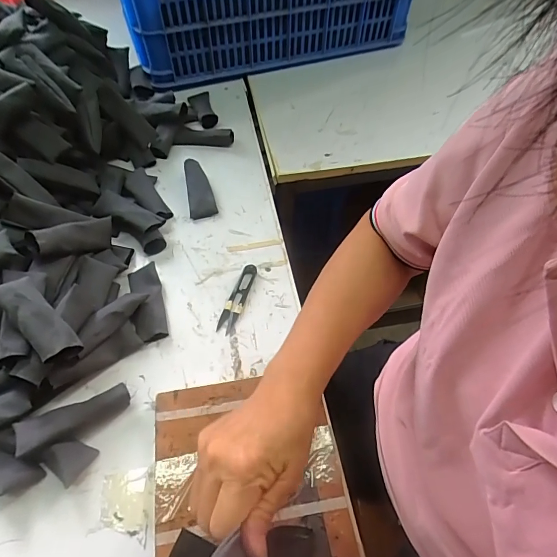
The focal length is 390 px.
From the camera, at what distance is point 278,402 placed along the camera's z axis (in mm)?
273

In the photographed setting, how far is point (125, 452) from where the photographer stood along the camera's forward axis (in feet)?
1.327

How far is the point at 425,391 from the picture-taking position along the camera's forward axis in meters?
0.312

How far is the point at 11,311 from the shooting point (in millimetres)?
390

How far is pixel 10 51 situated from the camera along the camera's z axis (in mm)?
563

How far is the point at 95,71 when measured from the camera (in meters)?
0.655

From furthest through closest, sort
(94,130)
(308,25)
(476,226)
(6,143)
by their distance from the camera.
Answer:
(308,25), (94,130), (6,143), (476,226)

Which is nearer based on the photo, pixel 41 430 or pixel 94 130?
pixel 41 430

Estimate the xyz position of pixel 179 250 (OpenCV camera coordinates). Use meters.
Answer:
(-0.141, -0.039, 0.558)

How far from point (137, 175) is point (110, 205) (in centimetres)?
8.8

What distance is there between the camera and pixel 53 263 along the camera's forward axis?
46.1 centimetres

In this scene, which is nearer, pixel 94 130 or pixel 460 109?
pixel 94 130

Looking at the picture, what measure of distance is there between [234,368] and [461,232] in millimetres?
292

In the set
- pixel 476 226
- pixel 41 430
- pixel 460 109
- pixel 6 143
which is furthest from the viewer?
pixel 460 109

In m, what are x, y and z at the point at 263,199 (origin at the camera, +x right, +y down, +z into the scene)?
(-0.024, -0.124, 0.612)

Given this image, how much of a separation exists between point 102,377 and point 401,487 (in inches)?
13.41

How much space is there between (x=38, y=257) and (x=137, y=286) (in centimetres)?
11.3

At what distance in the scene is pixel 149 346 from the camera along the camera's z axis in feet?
1.546

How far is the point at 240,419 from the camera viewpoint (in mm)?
269

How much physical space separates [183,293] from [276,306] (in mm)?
125

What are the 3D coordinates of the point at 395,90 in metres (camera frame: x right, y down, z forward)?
(0.239, -0.384, 0.800)

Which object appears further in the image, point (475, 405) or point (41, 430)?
point (41, 430)

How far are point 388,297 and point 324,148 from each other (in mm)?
396
